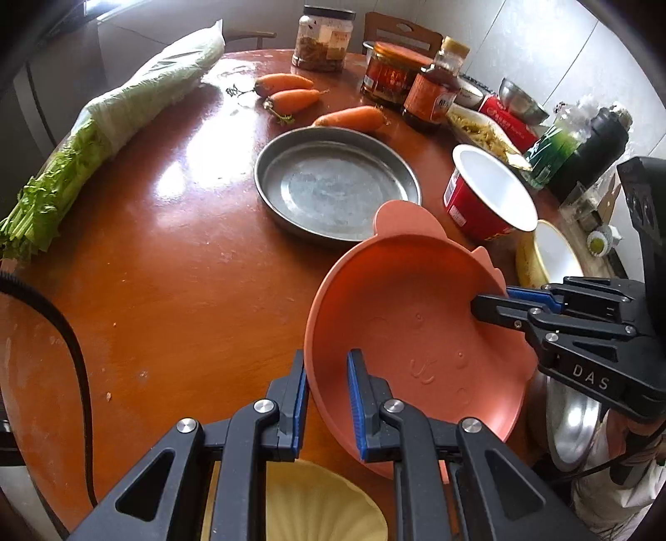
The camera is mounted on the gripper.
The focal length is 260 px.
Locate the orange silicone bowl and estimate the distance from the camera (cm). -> (408, 333), 15 centimetres
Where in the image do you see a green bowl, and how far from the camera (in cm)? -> Not in this picture
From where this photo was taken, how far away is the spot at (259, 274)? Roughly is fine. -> 17 centimetres
